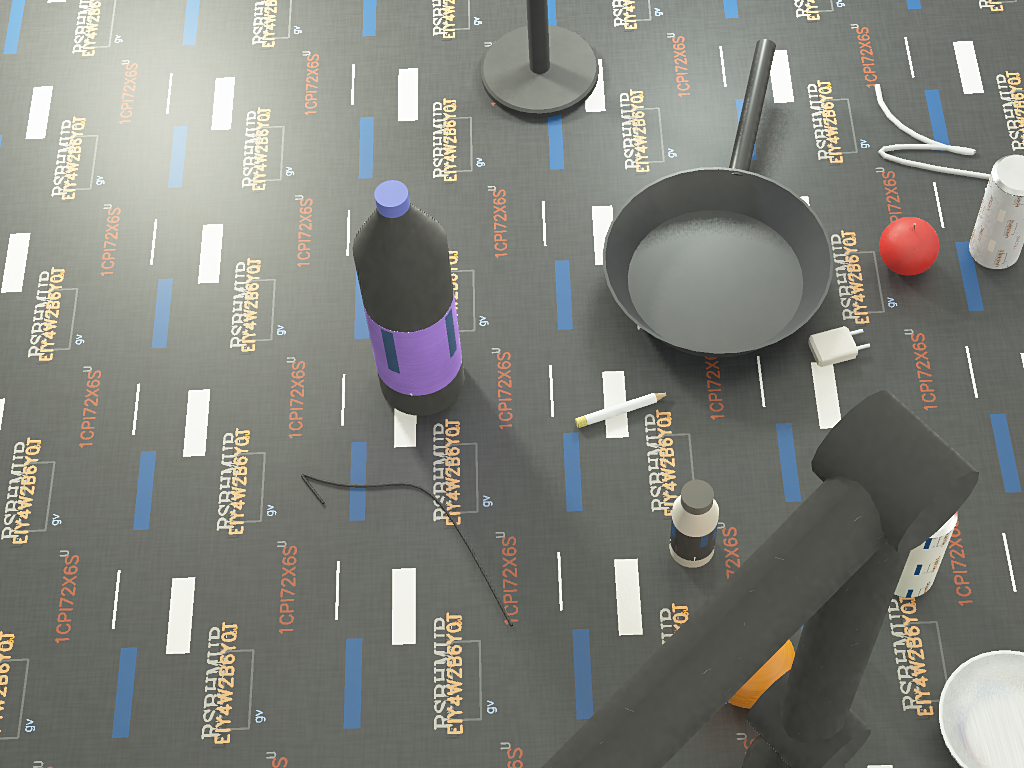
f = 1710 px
Question: Report the depth value at the point at (858, 458).
(1) 1.03 metres
(2) 0.67 metres
Answer: 1

Question: The pen near (618, 409) — depth?
(1) 1.74 metres
(2) 3.45 metres
(3) 0.87 metres
(4) 6.85 metres
Answer: 1

Question: Is the point at (843, 408) more than 1 metre from where the picture was taken?
(1) Yes
(2) No
Answer: 1

Question: Estimate the true distance between the bottle near (409, 303) and the point at (843, 408).
(1) 0.69 metres
(2) 0.47 metres
Answer: 2

Question: Which has the lower depth value, the bottle near (409, 303) or the point at (262, 219)?
(1) the bottle near (409, 303)
(2) the point at (262, 219)
Answer: 1

Question: What's the camera depth reading for the point at (371, 722)?
(1) 0.75 metres
(2) 0.35 metres
(3) 3.35 metres
(4) 1.58 metres
Answer: 4

Question: Would you say the point at (666, 253) lies more than 3 metres from where the camera is?
(1) Yes
(2) No
Answer: 2

Question: How far apart, point to point, are the point at (818, 258) and the pen near (618, 409)?
(1) 0.27 metres
(2) 0.49 metres
Answer: 1

